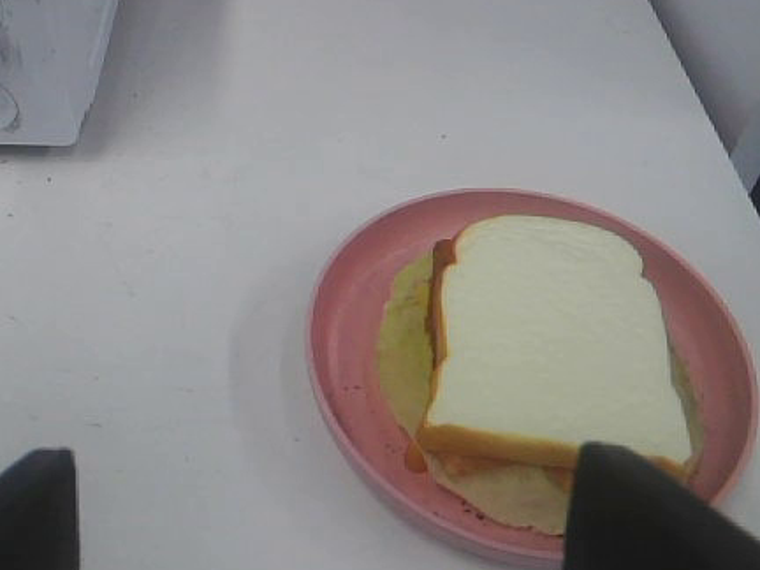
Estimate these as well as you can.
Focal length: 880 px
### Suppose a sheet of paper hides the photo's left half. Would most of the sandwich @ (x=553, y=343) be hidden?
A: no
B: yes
A

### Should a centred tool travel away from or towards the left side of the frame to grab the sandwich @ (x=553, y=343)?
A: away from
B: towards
A

